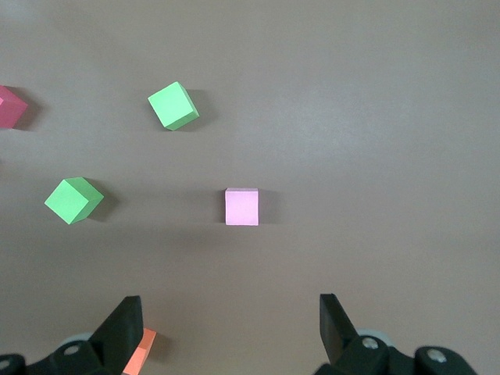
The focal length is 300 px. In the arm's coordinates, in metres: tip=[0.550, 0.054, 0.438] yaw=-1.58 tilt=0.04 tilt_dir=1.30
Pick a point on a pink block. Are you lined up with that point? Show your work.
Pink block: at (242, 201)
Going straight down, the gripper lands at: (252, 199)
Error right in the image ≈ -0.018 m
Error up in the image ≈ -0.002 m
Image right, in the arm's axes = (cos(yaw), sin(yaw)) = (cos(-1.58), sin(-1.58)) = (-0.009, -1.000)
Image up, in the arm's axes = (-sin(yaw), cos(yaw)) = (1.000, -0.009)
Move = error right × image right + error up × image up = -0.018 × (-0.009, -1.000) + (-0.002) × (1.000, -0.009) = (-0.002, 0.018) m
New position = tip + move = (0.550, 0.054) + (-0.002, 0.018) = (0.548, 0.072) m
Distance to move = √((-0.002)² + 0.018²) = 0.018 m
Lined up (within 0.02 m)? 0.018 < 0.02, so yes
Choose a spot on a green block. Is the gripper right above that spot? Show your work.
Green block: at (173, 105)
Going straight down, the gripper lands at: (252, 199)
Error right in the image ≈ -0.139 m
Error up in the image ≈ 0.170 m
Image right, in the arm's axes = (cos(yaw), sin(yaw)) = (cos(-1.58), sin(-1.58)) = (-0.009, -1.000)
Image up, in the arm's axes = (-sin(yaw), cos(yaw)) = (1.000, -0.009)
Move = error right × image right + error up × image up = -0.139 × (-0.009, -1.000) + 0.170 × (1.000, -0.009) = (0.171, 0.137) m
New position = tip + move = (0.550, 0.054) + (0.171, 0.137) = (0.721, 0.191) m
Distance to move = √(0.171² + 0.137²) = 0.219 m
Lined up (within 0.02 m)? 0.219 ≥ 0.02, so no
